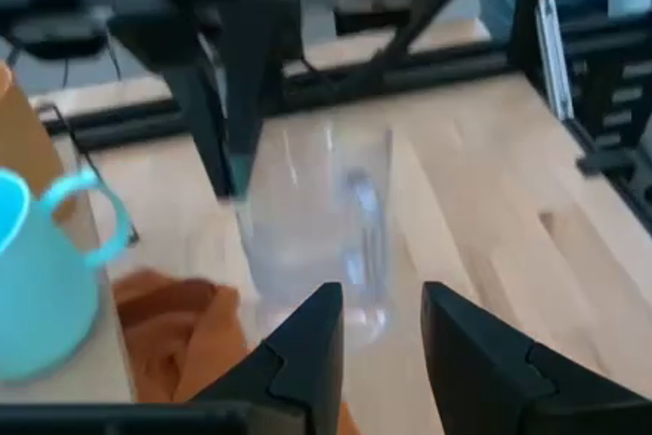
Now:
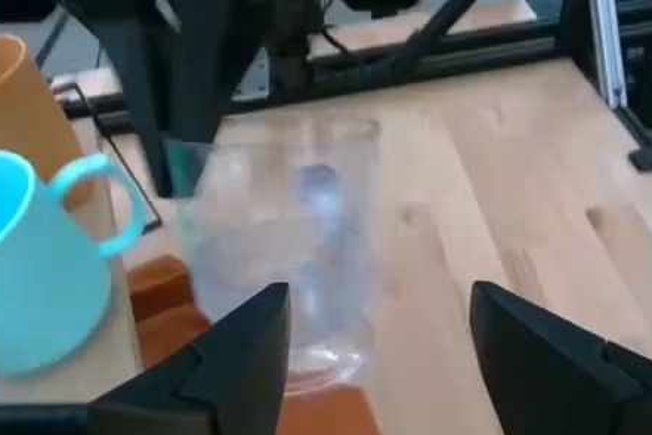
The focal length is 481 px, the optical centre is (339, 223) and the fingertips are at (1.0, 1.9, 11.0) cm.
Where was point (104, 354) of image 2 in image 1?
[94, 359]
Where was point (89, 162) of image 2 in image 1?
[78, 177]
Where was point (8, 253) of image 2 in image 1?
[7, 264]
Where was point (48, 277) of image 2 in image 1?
[43, 285]
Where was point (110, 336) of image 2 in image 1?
[99, 343]
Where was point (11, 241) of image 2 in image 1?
[10, 253]
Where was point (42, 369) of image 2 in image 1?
[35, 373]
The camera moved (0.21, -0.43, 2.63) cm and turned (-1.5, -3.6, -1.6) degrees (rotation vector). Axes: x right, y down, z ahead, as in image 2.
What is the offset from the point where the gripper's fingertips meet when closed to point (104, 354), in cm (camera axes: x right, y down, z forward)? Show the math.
Match in image 1: (94, 359)
Lens distortion: small
With the camera's turn undone = (94, 359) rotated by (1.5, 3.6, 1.6) degrees = (129, 336)
Disparity in x = 129 - 104 = 25 px
Pixels from centre = 129 - 339 = -210 px
Depth = (focal length · move right - pixels from centre · move ahead) / disparity = (481 · 0.21 - (-210) · 2.63) / 25 = (101.01 - (-552.3)) / 25 = 653.31 / 25 = 26.1 cm
Right of the camera ≈ -12.9 cm
Down from the camera ≈ 7.2 cm
Offset = (right, down, depth) - fingertips = (-12.9, 7.2, 26.1) - (1.0, 1.9, 11.0) = (-13.9, 5.3, 15.1) cm
Between the fingers? no
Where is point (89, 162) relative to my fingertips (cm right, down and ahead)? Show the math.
Match in image 1: (78, 177)
Lens distortion: small
With the camera's turn undone = (78, 177) rotated by (1.5, 3.6, 1.6) degrees = (117, 159)
Disparity in x = 117 - 89 = 28 px
Pixels from centre = 117 - 339 = -222 px
Depth = (focal length · move right - pixels from centre · move ahead) / disparity = (481 · 0.21 - (-222) · 2.63) / 28 = (101.01 - (-583.86)) / 28 = 684.87 / 28 = 24.5 cm
Right of the camera = (x - centre x) · depth / focal length = (89 - 339) · 24.5 / 481 = -12.7 cm
Down from the camera = (y - centre y) · depth / focal length = (162 - 223) · 24.5 / 481 = -3.1 cm
Offset = (right, down, depth) - fingertips = (-12.7, -3.1, 24.5) - (1.0, 1.9, 11.0) = (-13.7, -5.0, 13.5) cm
Between the fingers? no
